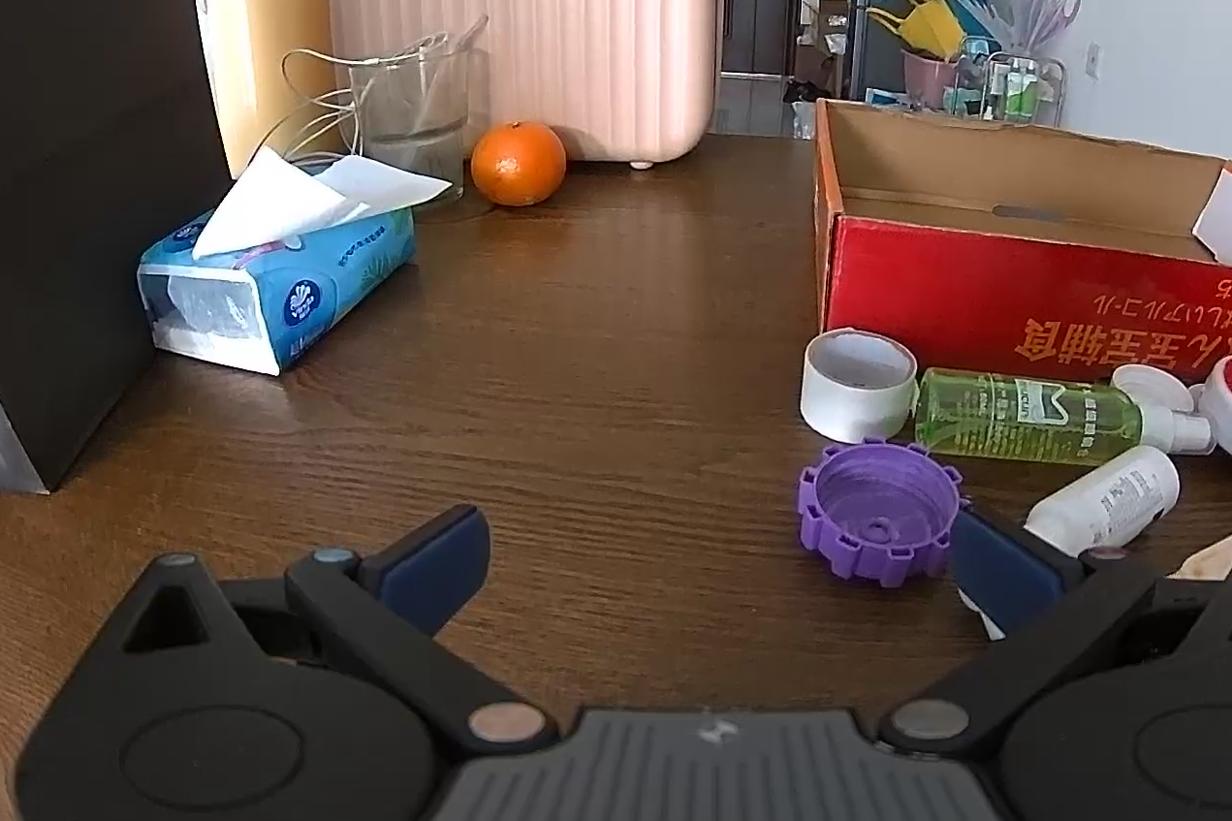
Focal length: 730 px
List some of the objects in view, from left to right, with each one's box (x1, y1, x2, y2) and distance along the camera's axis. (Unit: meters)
blue tissue pack: [138, 209, 416, 375]; 0.275 m
glass cup: [347, 25, 481, 203]; 0.453 m
orange fruit: [470, 122, 567, 206]; 0.449 m
purple plastic gear: [798, 440, 964, 588]; 0.229 m
white tape roll: [801, 330, 918, 443]; 0.289 m
green bottle: [915, 369, 1213, 466]; 0.249 m
white bottle: [1026, 446, 1181, 557]; 0.203 m

